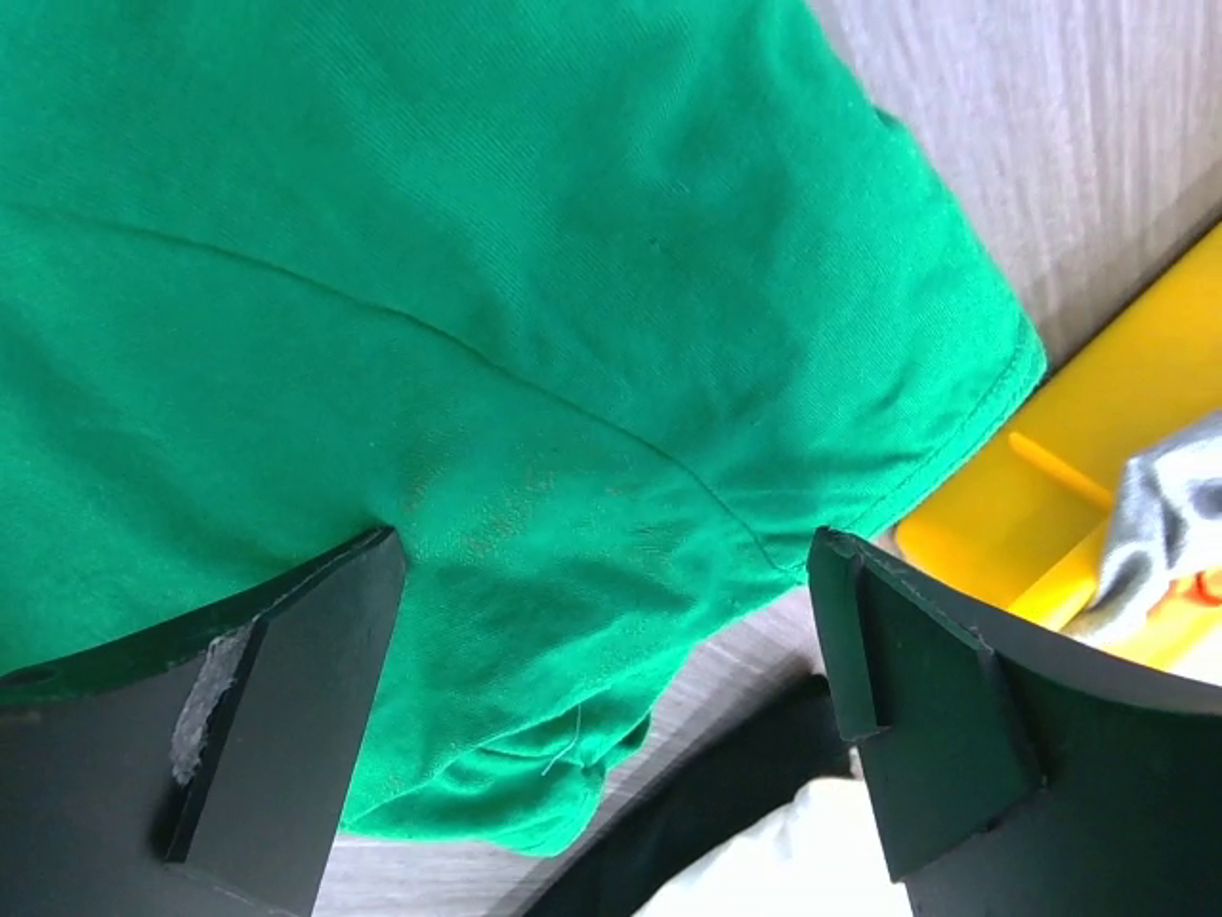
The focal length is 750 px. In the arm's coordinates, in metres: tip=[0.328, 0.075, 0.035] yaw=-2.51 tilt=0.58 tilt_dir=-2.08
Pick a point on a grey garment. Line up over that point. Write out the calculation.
Grey garment: pixel (1165, 535)
Going straight down, the gripper lands at: (571, 512)
Gap right in the image ≈ 0.154 m
Gap up in the image ≈ -0.033 m
Image right, in the arm's axes = (cos(yaw), sin(yaw)) = (cos(-2.51), sin(-2.51)) = (-0.807, -0.590)
Image up, in the arm's axes = (-sin(yaw), cos(yaw)) = (0.590, -0.807)
Move = gap right × image right + gap up × image up = 0.154 × (-0.807, -0.590) + (-0.033) × (0.590, -0.807) = (-0.144, -0.064) m
Goal = tip + move = (0.328, 0.075) + (-0.144, -0.064) = (0.184, 0.011) m
Distance to move = √((-0.144)² + (-0.064)²) = 0.158 m
Already lined up (within 0.02 m)? 0.158 ≥ 0.02, so no
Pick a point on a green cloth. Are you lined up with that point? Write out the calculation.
Green cloth: pixel (587, 295)
Going straight down, the gripper lands at: (571, 512)
Gap right in the image ≈ 0.007 m
Gap up in the image ≈ 0.045 m
Image right, in the arm's axes = (cos(yaw), sin(yaw)) = (cos(-2.51), sin(-2.51)) = (-0.807, -0.590)
Image up, in the arm's axes = (-sin(yaw), cos(yaw)) = (0.590, -0.807)
Move = gap right × image right + gap up × image up = 0.007 × (-0.807, -0.590) + 0.045 × (0.590, -0.807) = (0.021, -0.040) m
Goal = tip + move = (0.328, 0.075) + (0.021, -0.040) = (0.349, 0.035) m
Distance to move = √(0.021² + (-0.040)²) = 0.045 m
Lined up (within 0.02 m)? 0.045 ≥ 0.02, so no
